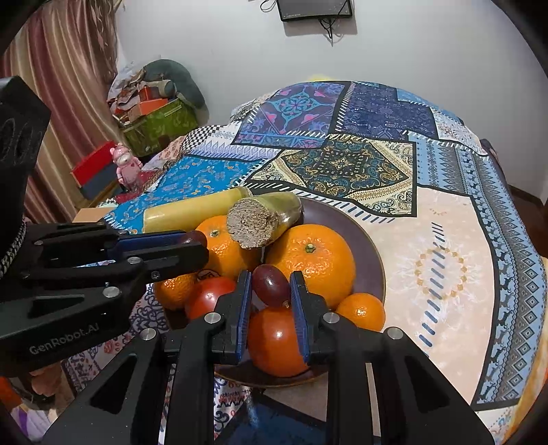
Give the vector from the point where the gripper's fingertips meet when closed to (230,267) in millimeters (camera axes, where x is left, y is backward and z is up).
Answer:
(29, -23, 7)

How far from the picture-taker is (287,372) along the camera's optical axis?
0.105m

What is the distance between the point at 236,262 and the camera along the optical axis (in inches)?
6.08

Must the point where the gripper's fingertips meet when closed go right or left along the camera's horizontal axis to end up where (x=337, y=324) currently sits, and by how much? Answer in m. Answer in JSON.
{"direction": "right", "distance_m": 0.026}

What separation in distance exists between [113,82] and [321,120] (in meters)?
1.931

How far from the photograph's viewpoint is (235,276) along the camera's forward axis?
15.6cm

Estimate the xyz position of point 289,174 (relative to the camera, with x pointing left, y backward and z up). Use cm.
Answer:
(-3.1, -29.8, 7.6)

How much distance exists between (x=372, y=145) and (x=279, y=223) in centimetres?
29.0

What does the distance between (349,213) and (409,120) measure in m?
0.288

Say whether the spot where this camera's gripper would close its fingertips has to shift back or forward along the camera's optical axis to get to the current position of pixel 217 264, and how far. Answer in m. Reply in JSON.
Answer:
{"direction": "forward", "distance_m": 0.022}

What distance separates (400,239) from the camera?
0.182m

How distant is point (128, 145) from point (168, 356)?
5.792ft

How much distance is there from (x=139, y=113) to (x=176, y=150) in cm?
57.4

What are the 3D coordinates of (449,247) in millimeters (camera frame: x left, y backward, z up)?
(-175, -148, -19)

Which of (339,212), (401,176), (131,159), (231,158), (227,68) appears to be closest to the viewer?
(339,212)

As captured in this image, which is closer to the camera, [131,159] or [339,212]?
[339,212]

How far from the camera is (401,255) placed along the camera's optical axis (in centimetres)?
16.9

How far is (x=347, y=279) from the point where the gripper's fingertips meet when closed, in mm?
52

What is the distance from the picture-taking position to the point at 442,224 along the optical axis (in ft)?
0.572

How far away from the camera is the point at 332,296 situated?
128mm

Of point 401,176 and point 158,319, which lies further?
point 401,176

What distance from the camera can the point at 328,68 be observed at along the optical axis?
0.939 meters

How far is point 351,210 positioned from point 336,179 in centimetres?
6.9

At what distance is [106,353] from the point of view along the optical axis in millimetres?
128

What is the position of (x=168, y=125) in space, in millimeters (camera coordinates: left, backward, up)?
(701, -1254, 723)

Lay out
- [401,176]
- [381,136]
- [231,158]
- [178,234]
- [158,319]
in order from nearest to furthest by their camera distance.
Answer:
[178,234], [158,319], [401,176], [381,136], [231,158]
